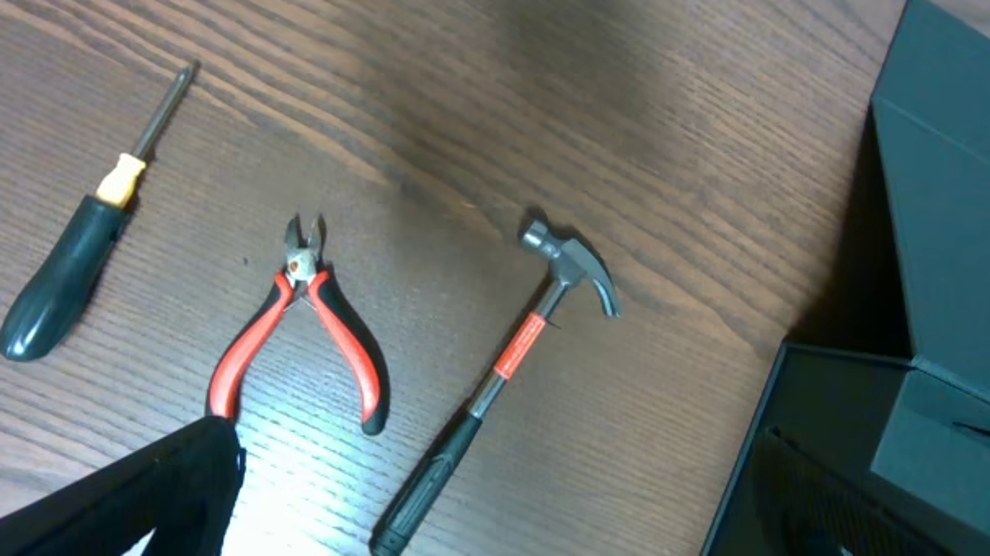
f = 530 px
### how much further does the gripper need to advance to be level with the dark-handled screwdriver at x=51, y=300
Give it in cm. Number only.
12.4

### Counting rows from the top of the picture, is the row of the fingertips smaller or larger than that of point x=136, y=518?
Smaller.

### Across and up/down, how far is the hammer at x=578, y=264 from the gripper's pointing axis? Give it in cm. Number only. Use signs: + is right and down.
4.2, 5.0

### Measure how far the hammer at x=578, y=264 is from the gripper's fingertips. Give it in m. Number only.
0.188

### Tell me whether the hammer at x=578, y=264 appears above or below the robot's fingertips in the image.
Above.

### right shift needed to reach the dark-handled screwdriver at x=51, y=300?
No.

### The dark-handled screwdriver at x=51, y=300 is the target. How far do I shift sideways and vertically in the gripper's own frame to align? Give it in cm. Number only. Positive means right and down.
-19.2, 4.1

